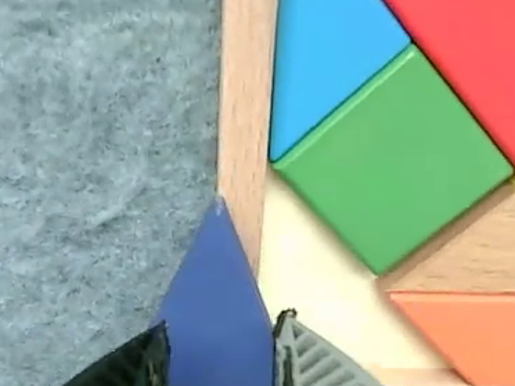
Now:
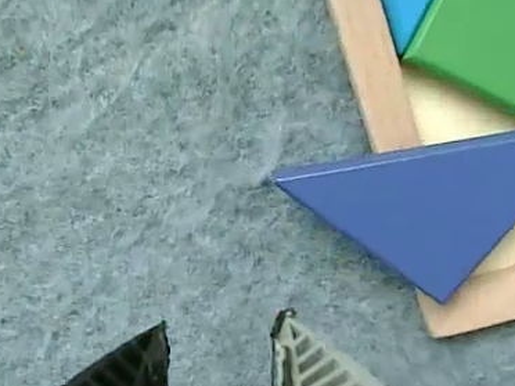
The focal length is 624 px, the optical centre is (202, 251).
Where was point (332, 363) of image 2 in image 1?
on the gripper
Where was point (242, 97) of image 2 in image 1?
[105, 133]
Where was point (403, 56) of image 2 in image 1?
[274, 163]
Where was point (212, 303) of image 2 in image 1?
[14, 315]
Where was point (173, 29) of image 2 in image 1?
[52, 35]
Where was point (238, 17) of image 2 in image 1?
[126, 51]
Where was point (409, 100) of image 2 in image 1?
[263, 205]
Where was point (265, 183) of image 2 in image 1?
[103, 223]
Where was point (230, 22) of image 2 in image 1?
[115, 53]
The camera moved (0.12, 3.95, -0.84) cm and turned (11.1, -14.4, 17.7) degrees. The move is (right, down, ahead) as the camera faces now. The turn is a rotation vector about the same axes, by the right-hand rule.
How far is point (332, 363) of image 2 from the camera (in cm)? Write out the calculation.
In image 1: it moves with the camera, so can't triangulate
Estimated depth ≈ 11.2 cm
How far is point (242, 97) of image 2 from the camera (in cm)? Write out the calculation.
In image 1: (105, 133)
Lens distortion: small
With the camera's turn undone = (105, 133) rotated by (-11.1, 14.4, -17.7) degrees = (249, 265)
Disparity in y = 265 − 97 = 168 px
Pixels from centre = 265 − 251 = 14 px
Depth = (focal length × move down − pixels from centre × move ahead) / disparity = (624 × 3.95 − 14 × (-0.84)) / 168 = (2464.8 − (-11.76)) / 168 = 2476.56 / 168 = 14.7 cm
